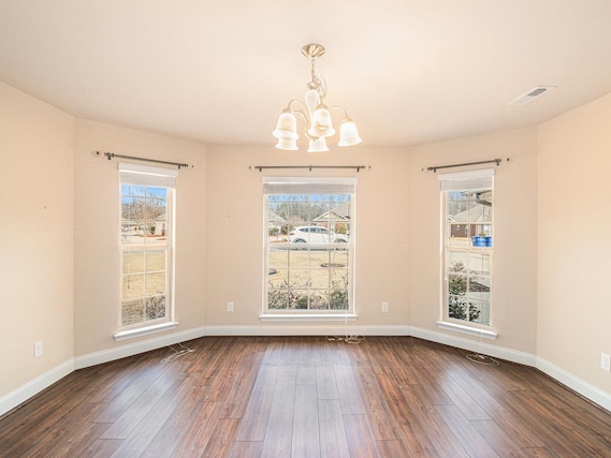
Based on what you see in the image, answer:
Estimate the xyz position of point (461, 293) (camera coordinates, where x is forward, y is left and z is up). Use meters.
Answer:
(3.86, -1.94, -0.80)

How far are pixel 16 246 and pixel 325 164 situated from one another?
3.22 m

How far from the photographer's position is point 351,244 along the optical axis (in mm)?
4260

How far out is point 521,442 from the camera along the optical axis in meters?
2.10

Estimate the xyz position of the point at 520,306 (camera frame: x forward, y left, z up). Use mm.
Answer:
(3379, -2353, -845)

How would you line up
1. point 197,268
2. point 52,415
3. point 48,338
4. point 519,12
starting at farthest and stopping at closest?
point 197,268, point 48,338, point 52,415, point 519,12

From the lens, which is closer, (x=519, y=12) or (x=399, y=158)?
(x=519, y=12)

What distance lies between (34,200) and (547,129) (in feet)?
16.1

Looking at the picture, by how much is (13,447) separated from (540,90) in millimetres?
4568

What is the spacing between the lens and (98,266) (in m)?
3.43

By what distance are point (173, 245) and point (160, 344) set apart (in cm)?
121

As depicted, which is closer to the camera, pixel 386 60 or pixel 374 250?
pixel 386 60

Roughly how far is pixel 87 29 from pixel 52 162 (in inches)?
68.4

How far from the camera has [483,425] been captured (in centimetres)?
228

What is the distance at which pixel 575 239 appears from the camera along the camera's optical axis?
2.85 m

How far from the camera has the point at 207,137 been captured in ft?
12.9

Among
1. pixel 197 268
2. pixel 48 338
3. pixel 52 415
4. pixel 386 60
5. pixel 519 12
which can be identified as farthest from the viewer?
pixel 197 268

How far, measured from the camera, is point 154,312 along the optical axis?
154 inches

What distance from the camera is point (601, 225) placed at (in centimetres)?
259

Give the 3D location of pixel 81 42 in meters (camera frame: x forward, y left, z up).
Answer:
(1.94, 1.35, 1.12)

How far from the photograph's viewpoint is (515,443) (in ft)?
6.86

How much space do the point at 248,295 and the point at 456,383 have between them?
2.61 metres

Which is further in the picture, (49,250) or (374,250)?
(374,250)
